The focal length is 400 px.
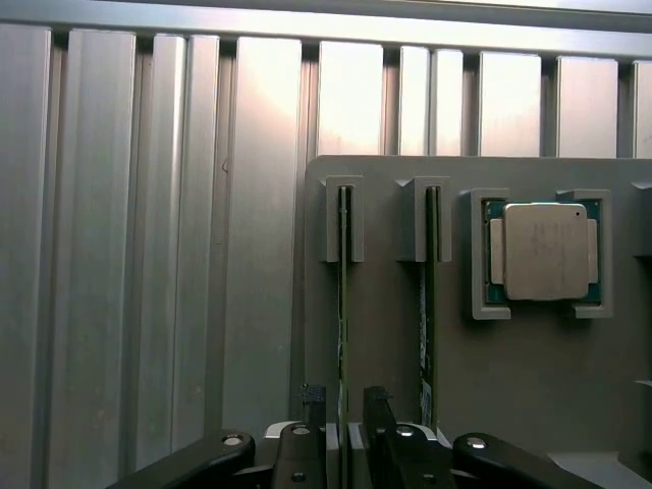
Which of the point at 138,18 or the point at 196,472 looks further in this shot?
the point at 138,18

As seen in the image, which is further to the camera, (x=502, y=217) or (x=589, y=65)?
(x=589, y=65)

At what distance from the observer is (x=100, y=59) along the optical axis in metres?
0.190

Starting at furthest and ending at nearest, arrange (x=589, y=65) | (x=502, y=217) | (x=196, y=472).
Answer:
(x=589, y=65) → (x=502, y=217) → (x=196, y=472)

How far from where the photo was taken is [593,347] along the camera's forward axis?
0.621 feet

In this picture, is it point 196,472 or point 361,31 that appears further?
point 361,31

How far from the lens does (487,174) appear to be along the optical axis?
19.0cm

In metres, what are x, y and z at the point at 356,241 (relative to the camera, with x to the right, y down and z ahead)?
(0.013, -0.003, 0.163)

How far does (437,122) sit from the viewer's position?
19.6 cm

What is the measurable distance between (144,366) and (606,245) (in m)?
0.219

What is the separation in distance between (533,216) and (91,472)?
0.233 m

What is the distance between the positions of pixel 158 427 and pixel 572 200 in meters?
0.218

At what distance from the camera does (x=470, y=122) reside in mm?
199

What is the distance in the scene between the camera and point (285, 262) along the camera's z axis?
0.190 meters

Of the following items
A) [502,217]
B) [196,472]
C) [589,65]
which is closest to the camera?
[196,472]

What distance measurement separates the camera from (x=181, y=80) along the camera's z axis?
0.629ft

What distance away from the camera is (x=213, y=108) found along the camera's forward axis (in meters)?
0.192

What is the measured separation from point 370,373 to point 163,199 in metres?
0.127

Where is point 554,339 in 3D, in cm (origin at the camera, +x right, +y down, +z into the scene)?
(10.9, 4.3, 18.8)

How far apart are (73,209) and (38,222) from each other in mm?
17

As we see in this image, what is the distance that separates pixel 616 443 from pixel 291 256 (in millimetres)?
179

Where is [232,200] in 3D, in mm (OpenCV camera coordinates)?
(-44, -23, 191)

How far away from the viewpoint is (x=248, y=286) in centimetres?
18.9
